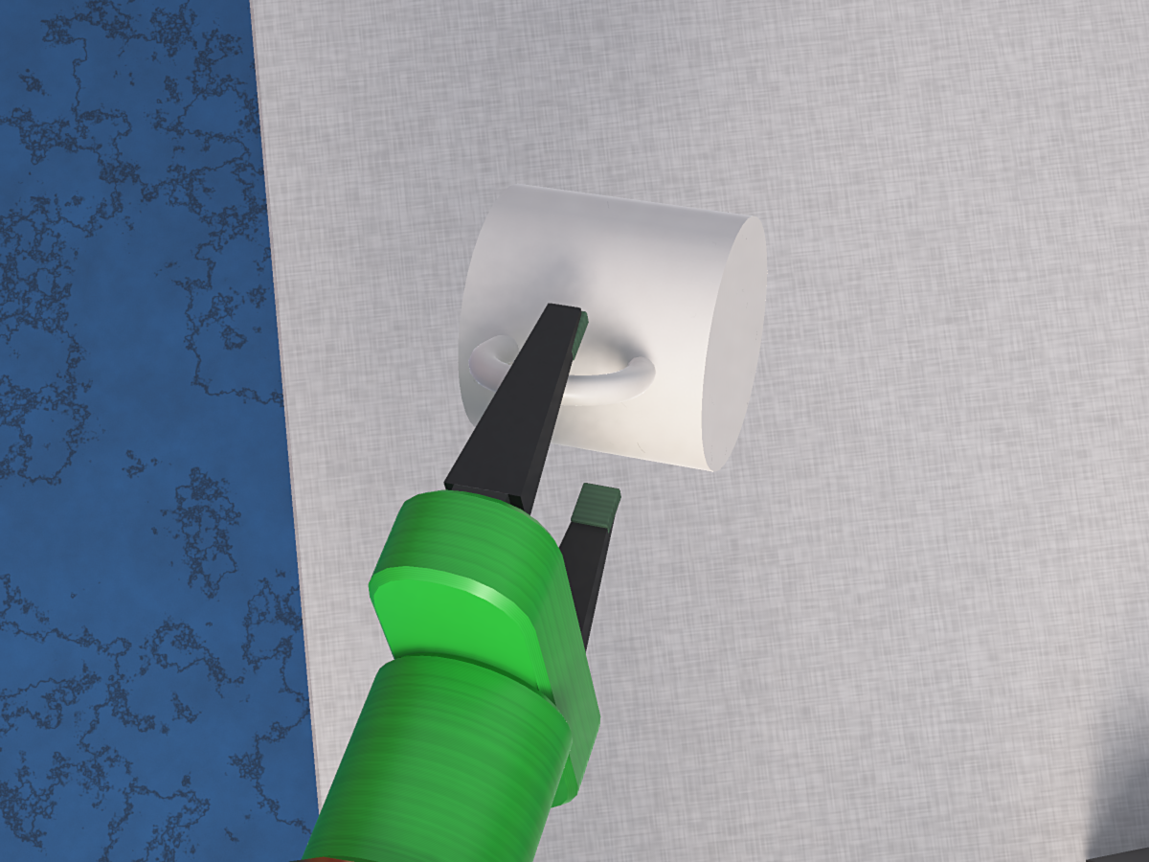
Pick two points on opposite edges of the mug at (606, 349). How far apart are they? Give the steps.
True span ≈ 8.7 cm
Edges: (590, 450), (631, 199)
Span in pixels = √((631 - 590)² + (450 - 199)²) = 254 px
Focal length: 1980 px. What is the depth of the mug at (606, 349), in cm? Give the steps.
Distance from the camera = focal length × true span / span in pixels = 1980 × 8.7 / 254 = 67.8 cm
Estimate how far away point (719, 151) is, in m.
1.05
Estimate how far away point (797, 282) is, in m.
1.03
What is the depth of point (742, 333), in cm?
69.5
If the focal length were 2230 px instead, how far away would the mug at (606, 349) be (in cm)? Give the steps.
Distance from the camera = focal length × true span / span in pixels = 2230 × 8.7 / 254 = 76.4 cm
